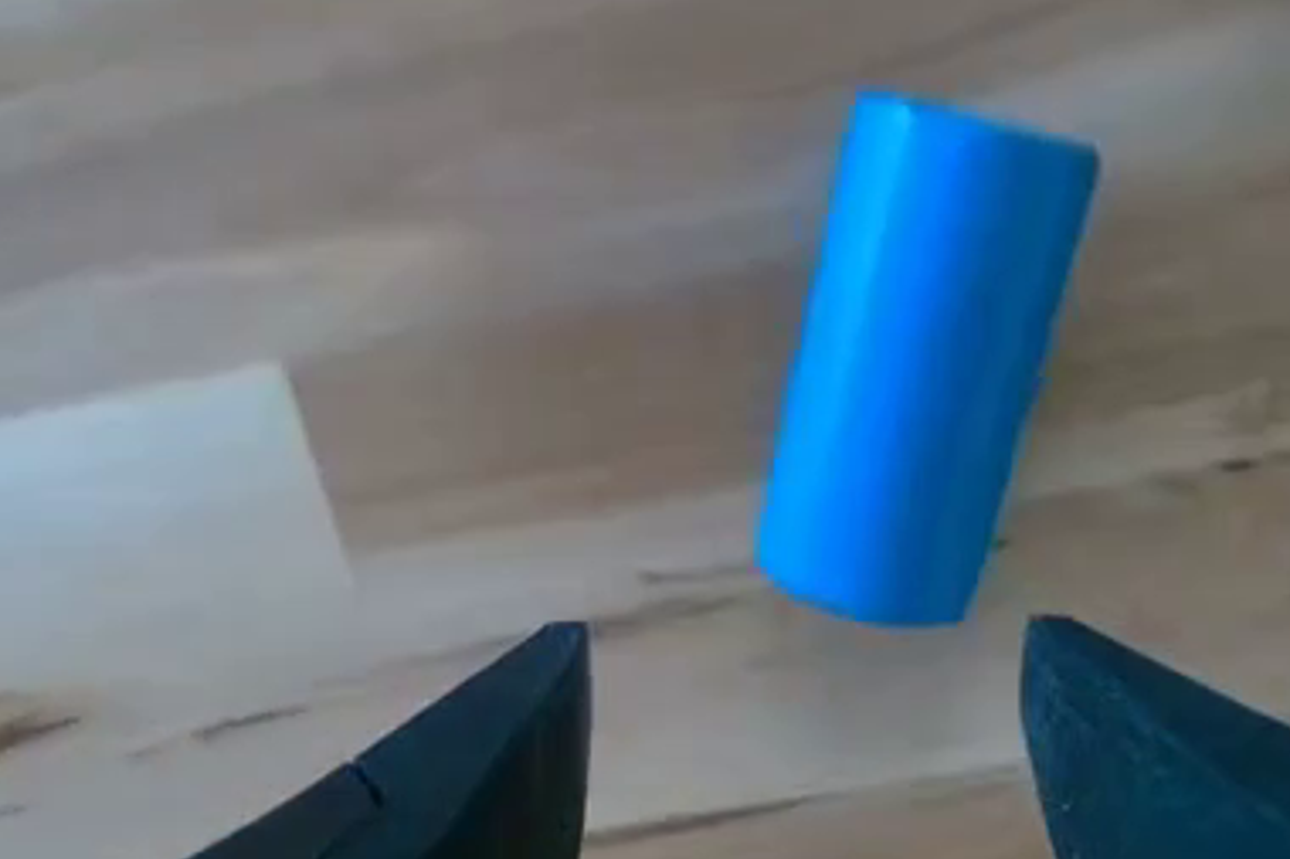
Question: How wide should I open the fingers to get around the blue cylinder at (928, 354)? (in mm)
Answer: 30

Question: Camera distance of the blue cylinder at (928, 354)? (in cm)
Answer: 13.2

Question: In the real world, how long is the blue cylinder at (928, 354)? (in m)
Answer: 0.062

